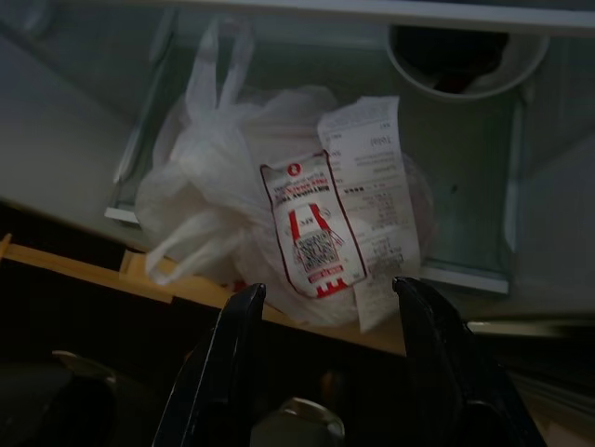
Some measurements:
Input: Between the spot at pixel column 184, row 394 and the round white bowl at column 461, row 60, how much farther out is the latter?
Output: 31.5 centimeters
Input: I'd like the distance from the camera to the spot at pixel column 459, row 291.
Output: 38.2 centimeters
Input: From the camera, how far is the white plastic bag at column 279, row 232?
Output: 26.1 centimeters
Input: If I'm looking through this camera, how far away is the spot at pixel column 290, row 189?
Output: 26.3 centimeters
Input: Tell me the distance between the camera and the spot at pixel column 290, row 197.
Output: 26.3 centimeters
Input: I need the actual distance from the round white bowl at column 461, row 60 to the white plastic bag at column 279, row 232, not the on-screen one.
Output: 28.1 centimeters
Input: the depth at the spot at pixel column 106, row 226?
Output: 45.7 centimeters
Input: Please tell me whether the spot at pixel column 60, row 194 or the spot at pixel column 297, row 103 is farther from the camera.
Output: The spot at pixel column 60, row 194
